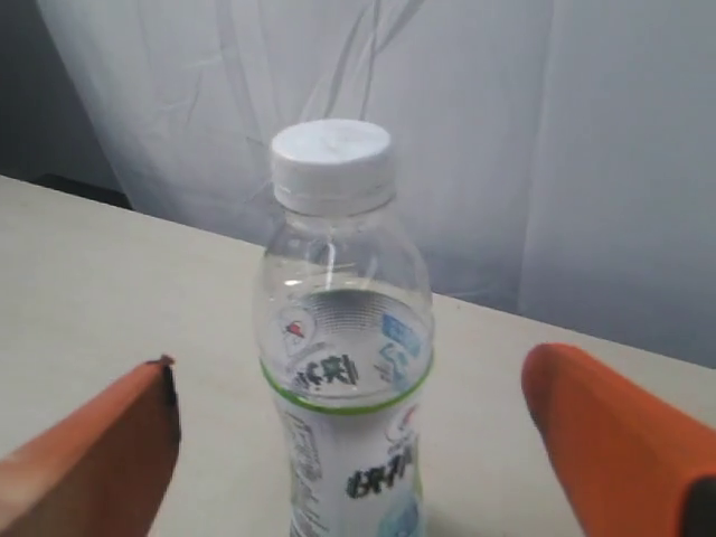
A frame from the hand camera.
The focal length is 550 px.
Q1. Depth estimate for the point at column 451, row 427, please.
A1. 0.381 metres

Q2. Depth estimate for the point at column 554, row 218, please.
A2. 0.454 metres

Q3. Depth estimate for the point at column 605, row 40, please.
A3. 0.378 metres

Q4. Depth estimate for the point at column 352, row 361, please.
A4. 0.179 metres

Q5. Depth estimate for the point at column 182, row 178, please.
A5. 0.644 metres

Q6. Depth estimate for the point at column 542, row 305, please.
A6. 0.498 metres

